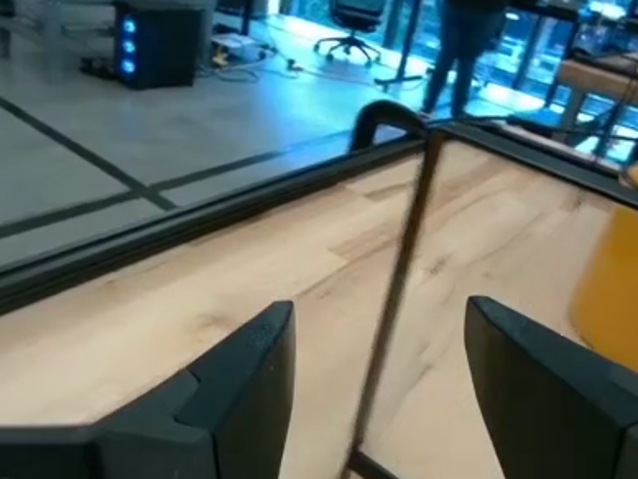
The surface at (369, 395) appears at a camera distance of 0.22m.
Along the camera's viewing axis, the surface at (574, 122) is 1.83m out.
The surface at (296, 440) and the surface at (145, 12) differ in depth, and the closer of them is the surface at (296, 440).
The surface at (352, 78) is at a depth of 3.92m.
